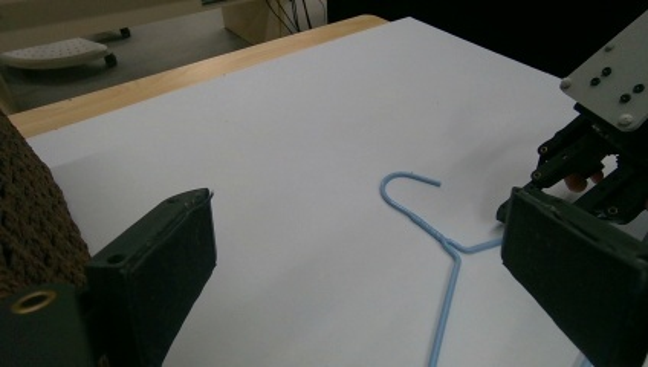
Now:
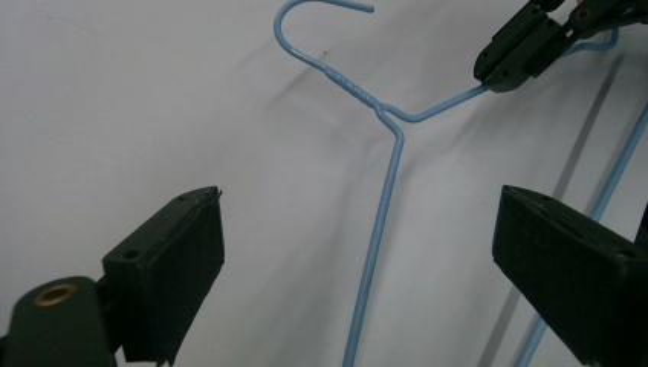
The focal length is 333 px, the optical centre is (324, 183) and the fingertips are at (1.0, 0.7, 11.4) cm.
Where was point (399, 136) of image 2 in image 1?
[457, 260]
